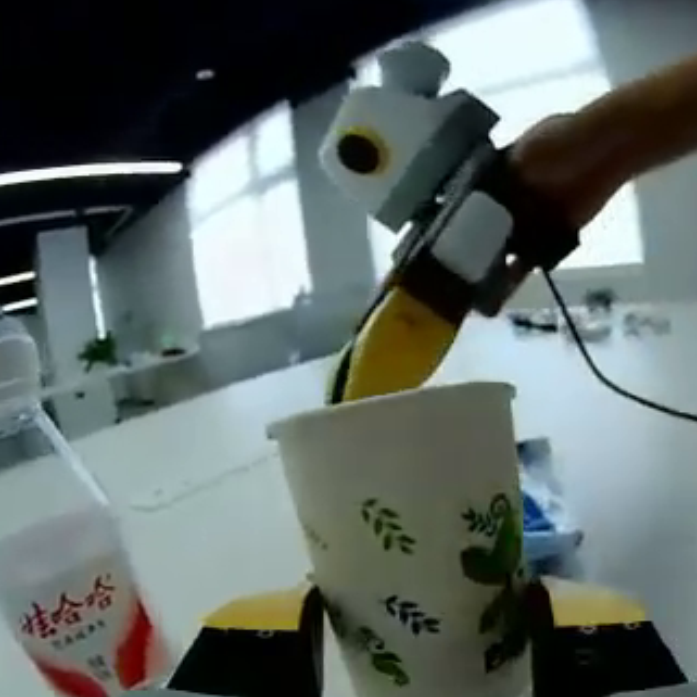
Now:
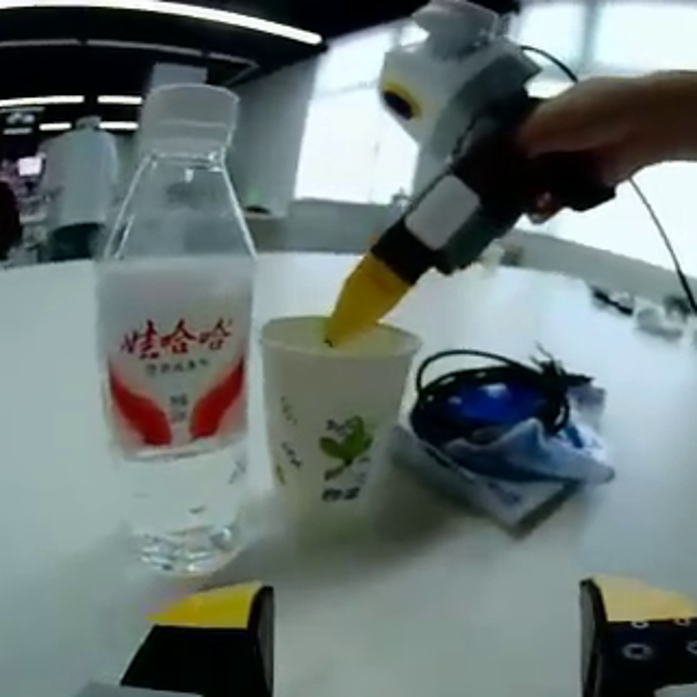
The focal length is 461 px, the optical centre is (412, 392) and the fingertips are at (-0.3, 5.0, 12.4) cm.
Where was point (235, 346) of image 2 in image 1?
[126, 594]
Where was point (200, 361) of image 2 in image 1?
[98, 623]
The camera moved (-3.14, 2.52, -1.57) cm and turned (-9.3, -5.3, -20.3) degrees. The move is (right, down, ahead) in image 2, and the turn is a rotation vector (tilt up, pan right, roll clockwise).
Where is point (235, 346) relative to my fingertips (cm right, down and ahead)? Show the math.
Same point in image 1: (126, 594)
Lens distortion: too large to triangulate
Depth ≈ 13.9 cm
Right of the camera ≈ -5.6 cm
Down from the camera ≈ -1.5 cm
Offset = (right, down, depth) − fingertips = (-5.6, -1.5, 13.9) − (-0.3, 5.0, 12.4) = (-5.3, -6.5, 1.5) cm
Would the fingertips close on that exact spot? no
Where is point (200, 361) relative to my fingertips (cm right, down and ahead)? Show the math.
Same point in image 1: (98, 623)
Lens distortion: too large to triangulate
Depth ≈ 13.0 cm
Right of the camera ≈ -6.5 cm
Down from the camera ≈ -0.9 cm
Offset = (right, down, depth) − fingertips = (-6.5, -0.9, 13.0) − (-0.3, 5.0, 12.4) = (-6.2, -5.9, 0.6) cm
Would the fingertips close on that exact spot? no
